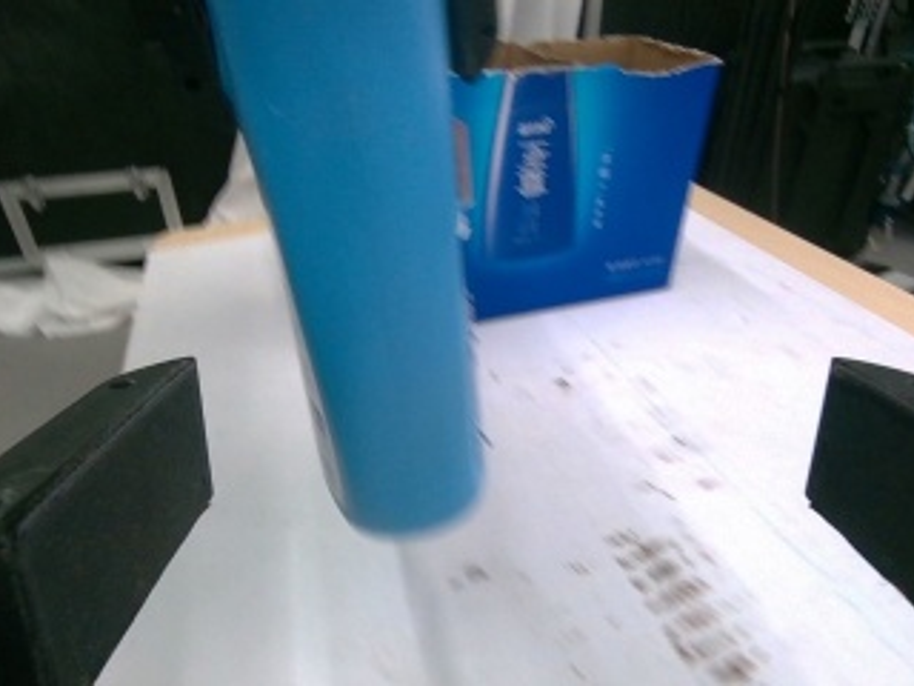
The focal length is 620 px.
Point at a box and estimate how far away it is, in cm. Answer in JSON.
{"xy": [584, 110], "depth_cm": 36.9}
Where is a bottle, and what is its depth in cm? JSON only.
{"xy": [332, 64], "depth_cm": 10.3}
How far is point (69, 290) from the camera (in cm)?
175.5
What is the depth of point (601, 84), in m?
0.36
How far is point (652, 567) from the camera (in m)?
0.26
